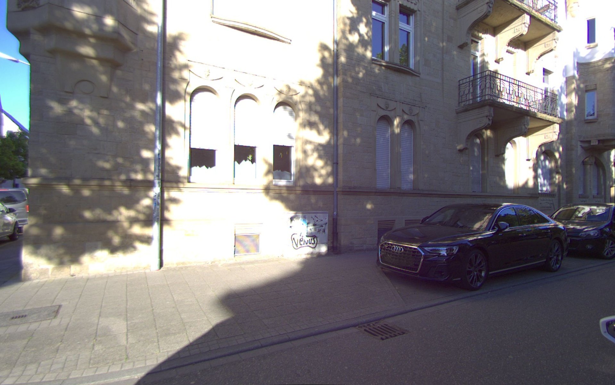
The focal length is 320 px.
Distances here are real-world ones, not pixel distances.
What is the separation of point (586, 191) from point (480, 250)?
52.8 ft

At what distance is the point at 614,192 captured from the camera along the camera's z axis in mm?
19605

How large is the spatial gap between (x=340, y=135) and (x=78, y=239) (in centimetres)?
623

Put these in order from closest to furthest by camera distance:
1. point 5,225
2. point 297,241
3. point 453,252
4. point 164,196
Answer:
point 453,252 < point 164,196 < point 297,241 < point 5,225

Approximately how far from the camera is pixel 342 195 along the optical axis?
853cm

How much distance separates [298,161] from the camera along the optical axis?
326 inches

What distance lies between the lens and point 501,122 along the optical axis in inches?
469

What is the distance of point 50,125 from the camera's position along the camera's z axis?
18.6 feet

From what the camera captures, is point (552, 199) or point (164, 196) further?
point (552, 199)

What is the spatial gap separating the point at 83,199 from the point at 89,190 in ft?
0.61

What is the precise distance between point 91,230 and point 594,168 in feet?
76.6

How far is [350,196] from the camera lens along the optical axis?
8.67 meters

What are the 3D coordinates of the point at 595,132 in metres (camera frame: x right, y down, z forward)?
(14.04, -2.96, 15.50)

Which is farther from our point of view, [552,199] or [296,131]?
[552,199]

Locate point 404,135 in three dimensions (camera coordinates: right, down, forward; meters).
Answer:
(3.04, -1.82, 10.12)

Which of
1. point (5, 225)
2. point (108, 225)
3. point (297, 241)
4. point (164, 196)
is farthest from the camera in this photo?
point (5, 225)

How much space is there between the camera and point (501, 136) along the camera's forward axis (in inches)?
468

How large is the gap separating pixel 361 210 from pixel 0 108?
6300cm

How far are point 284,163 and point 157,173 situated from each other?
20.6 feet

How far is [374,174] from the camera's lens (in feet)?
29.9

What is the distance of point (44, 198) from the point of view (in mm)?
5611

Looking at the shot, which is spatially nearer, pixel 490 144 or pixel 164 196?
pixel 164 196

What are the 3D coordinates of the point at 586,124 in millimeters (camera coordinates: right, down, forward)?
(13840, -3349, 15753)
